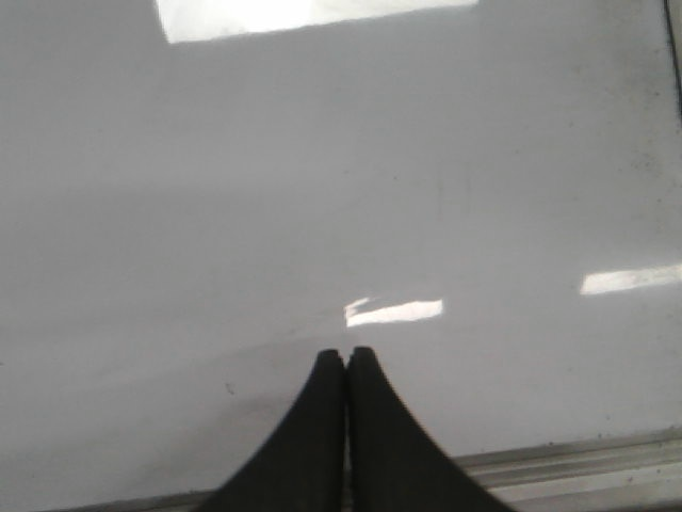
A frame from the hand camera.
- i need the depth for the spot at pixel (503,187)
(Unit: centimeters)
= 14.9
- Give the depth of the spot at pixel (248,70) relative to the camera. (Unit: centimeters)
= 14.8
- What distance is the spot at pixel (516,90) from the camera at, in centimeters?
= 15.1
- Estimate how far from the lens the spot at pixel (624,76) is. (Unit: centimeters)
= 15.3
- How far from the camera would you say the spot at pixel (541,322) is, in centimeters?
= 14.7
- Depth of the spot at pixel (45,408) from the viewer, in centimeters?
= 13.9
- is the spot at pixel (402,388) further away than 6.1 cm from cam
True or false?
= true
